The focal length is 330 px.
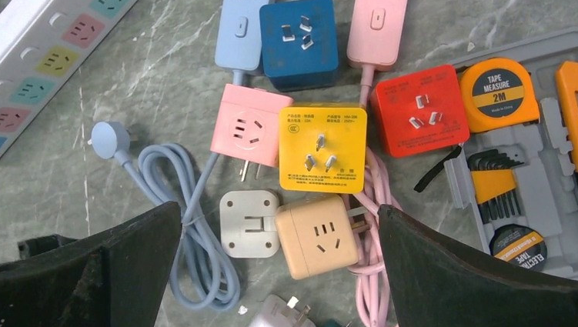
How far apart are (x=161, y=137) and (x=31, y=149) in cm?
16.2

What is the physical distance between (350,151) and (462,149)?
11.5 centimetres

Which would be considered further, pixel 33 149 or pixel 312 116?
pixel 33 149

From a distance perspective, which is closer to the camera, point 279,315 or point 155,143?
point 279,315

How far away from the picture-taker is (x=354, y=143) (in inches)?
8.82

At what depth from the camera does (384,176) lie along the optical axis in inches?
11.25

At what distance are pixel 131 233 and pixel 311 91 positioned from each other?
9.85 inches

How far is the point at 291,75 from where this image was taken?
0.882ft

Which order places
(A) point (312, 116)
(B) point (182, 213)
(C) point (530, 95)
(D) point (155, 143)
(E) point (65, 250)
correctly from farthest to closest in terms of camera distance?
(D) point (155, 143), (B) point (182, 213), (C) point (530, 95), (A) point (312, 116), (E) point (65, 250)

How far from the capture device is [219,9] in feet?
1.115

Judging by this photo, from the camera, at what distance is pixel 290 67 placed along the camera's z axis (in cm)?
26.8

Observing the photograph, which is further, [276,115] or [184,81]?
[184,81]

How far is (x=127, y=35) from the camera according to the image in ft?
1.171

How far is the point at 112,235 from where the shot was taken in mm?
100

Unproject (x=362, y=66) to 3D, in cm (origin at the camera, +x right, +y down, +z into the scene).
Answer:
(6.6, -8.7, 30.0)

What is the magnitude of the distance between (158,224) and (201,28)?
27.6 cm

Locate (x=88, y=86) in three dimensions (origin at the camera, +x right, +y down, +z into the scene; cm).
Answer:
(-22.0, -8.4, 36.5)

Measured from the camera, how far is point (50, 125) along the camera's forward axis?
373 millimetres

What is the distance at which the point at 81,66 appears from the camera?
366mm

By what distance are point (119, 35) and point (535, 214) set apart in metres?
0.437

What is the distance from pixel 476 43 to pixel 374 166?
15.2 cm

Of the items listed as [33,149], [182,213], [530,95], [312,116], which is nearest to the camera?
[312,116]

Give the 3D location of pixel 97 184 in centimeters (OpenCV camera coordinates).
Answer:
(-21.0, 2.3, 36.4)
